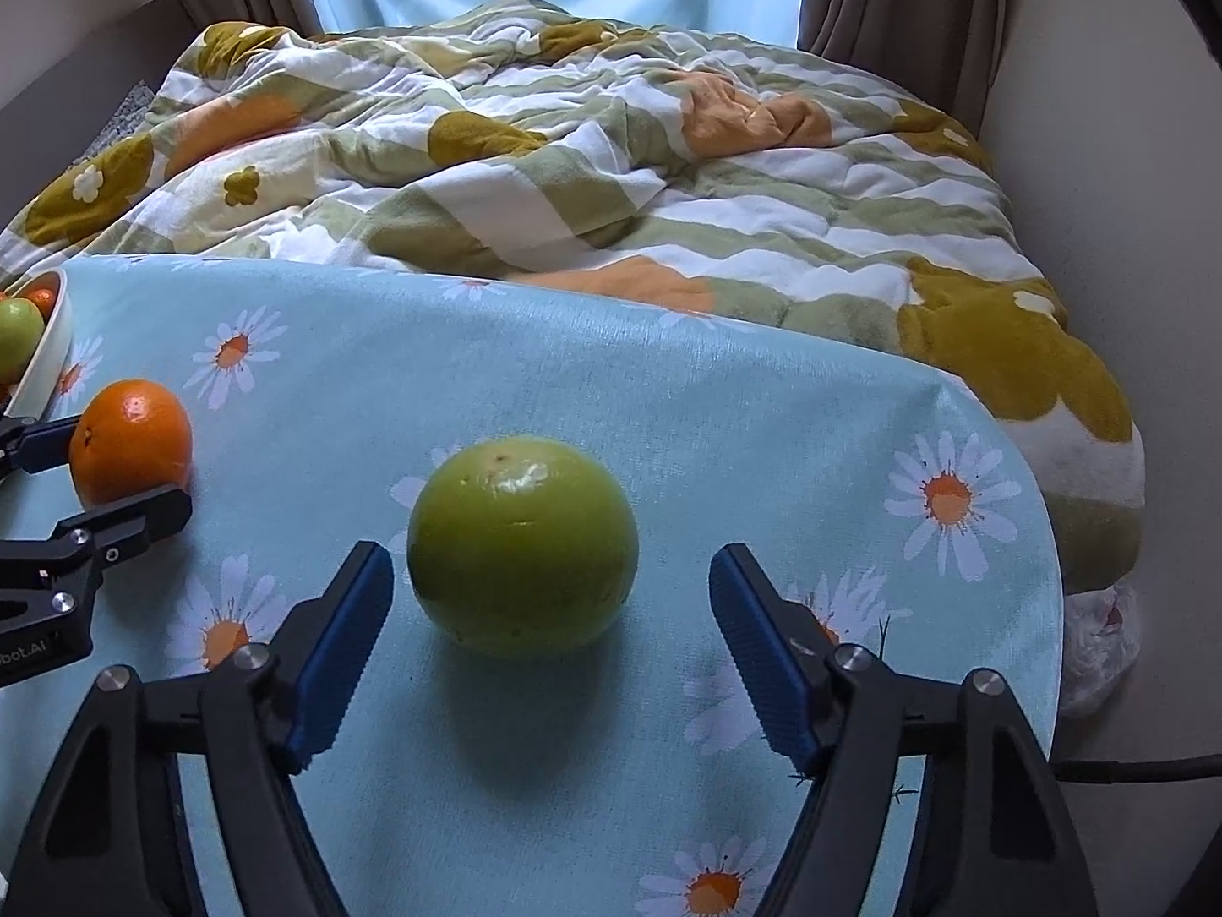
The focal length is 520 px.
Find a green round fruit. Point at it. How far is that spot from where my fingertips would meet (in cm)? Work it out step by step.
Where the fingertips would meet: pixel (551, 562), depth ~ 12.9 cm
Green round fruit: pixel (522, 542), depth ~ 9.8 cm
Forward = object depth - fingertip depth = 9.8 - 12.9 = -3.1 cm
Right of the fingertips ~ -0.6 cm
Down from the fingertips ~ -1.3 cm
Straight-line distance = sqrt(forward**2 + right**2 + down**2) = sqrt((-3.1)**2 + (-0.6)**2 + (-1.3)**2) = 3.4 cm
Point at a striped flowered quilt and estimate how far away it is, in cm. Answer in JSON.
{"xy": [546, 163], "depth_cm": 43.2}
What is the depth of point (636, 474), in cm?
15.4
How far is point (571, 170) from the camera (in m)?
0.436
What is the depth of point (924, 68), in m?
0.699
